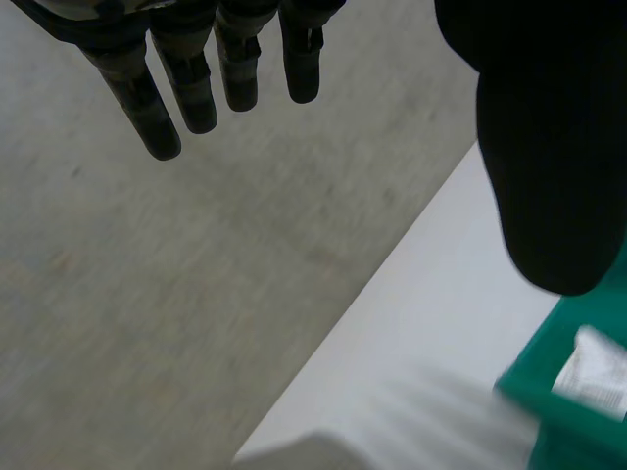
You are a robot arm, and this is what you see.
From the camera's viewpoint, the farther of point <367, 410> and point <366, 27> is point <366, 27>.
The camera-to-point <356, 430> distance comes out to 40.4 centimeters.
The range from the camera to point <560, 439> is 23.2 centimeters.
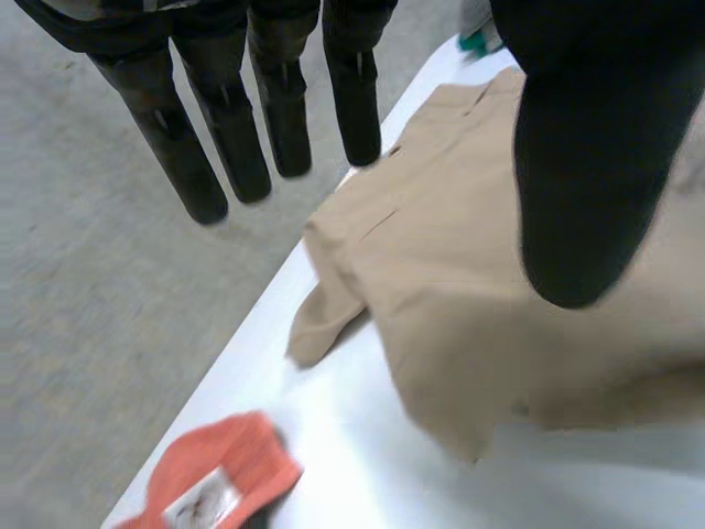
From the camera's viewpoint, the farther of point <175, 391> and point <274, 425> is point <175, 391>.
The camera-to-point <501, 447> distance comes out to 23.1 centimeters.
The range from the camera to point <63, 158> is 60.4 centimeters.
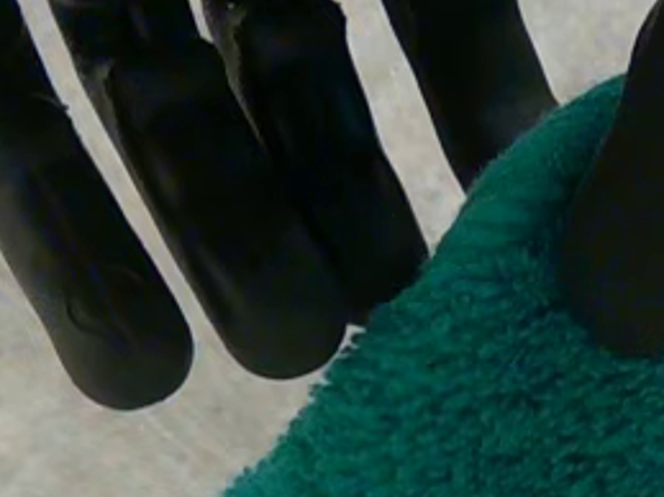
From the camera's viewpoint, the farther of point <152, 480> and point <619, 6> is point <619, 6>.
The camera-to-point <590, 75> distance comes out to 81.1 centimeters.
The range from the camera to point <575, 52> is 81.0 centimeters.
